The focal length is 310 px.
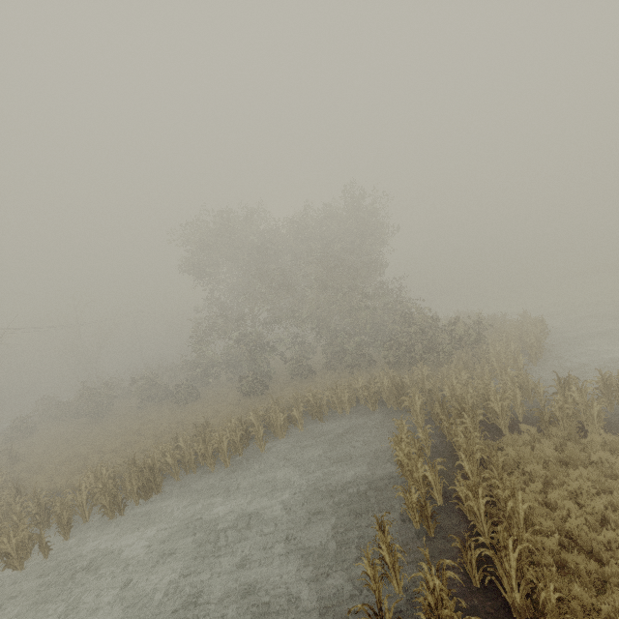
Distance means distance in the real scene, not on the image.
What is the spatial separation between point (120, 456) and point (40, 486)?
13.7ft

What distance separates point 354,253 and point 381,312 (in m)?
5.75

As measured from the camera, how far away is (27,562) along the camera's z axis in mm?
11617

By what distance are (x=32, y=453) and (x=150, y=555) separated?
20.0 m

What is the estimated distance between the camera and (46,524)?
13.5 m

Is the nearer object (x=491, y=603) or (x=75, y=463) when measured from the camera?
(x=491, y=603)

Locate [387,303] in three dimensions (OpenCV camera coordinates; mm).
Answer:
(6623, -535, 26328)

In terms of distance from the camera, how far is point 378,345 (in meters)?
26.5

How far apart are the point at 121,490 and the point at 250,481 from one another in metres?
6.21

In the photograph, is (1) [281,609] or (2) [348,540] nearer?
(1) [281,609]

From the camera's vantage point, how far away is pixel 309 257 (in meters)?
26.0

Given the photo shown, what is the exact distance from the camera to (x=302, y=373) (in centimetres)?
2888

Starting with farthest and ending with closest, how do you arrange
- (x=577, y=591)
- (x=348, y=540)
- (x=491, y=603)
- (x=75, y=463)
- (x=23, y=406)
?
(x=23, y=406) > (x=75, y=463) > (x=348, y=540) > (x=491, y=603) > (x=577, y=591)

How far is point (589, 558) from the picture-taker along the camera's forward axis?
6.90 meters

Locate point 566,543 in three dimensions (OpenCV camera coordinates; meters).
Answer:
(6.02, 5.48, 7.26)

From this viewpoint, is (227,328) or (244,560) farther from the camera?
(227,328)

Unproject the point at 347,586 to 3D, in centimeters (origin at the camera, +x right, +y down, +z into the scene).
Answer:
(95, 688, 768)

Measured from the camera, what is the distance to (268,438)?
691 inches

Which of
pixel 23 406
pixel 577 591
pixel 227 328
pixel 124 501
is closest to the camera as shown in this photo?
pixel 577 591

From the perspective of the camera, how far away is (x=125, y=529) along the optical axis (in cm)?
1224

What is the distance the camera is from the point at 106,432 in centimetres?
2475
